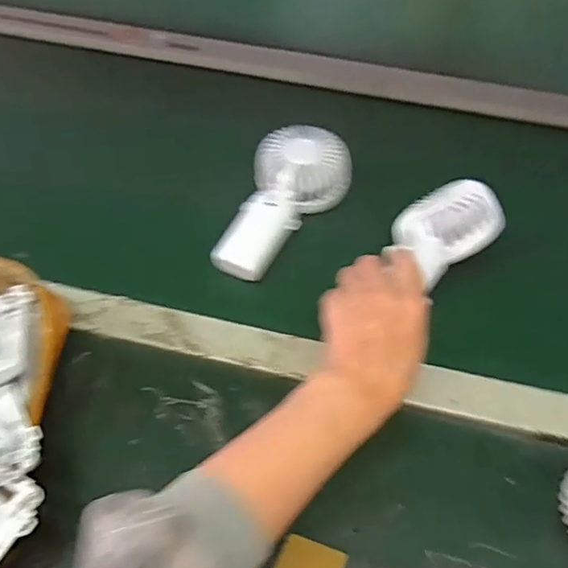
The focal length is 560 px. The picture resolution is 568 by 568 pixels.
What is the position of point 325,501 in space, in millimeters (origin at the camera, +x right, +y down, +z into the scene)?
(32, 170, 410)

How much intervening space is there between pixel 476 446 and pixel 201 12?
78.9 centimetres

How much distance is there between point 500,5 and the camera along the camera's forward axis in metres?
0.965

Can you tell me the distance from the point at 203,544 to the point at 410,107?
614 millimetres

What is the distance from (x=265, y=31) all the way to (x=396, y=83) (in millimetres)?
338

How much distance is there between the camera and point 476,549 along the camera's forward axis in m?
0.383

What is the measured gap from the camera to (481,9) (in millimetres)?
973

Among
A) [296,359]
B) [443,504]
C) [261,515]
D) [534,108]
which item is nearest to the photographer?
[261,515]

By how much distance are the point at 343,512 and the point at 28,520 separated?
221mm

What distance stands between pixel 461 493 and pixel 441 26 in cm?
81.7

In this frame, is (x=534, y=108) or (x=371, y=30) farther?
(x=371, y=30)

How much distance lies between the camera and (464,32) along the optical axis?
98.7 cm

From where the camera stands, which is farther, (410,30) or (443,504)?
(410,30)

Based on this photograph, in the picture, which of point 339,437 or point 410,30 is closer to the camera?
point 339,437

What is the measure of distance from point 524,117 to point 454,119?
8.0 centimetres

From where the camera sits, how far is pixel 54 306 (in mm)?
463

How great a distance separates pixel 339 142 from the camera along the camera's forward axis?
59.2cm

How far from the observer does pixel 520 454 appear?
1.388 feet

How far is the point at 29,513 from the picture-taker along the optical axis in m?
0.353

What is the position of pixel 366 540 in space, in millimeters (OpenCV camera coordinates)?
(62, 192, 391)

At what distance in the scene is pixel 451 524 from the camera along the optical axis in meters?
0.395

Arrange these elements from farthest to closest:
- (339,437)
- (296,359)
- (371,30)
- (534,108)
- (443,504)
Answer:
(371,30) → (534,108) → (296,359) → (443,504) → (339,437)

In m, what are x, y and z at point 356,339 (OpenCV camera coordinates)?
(0.049, 0.041, 0.378)
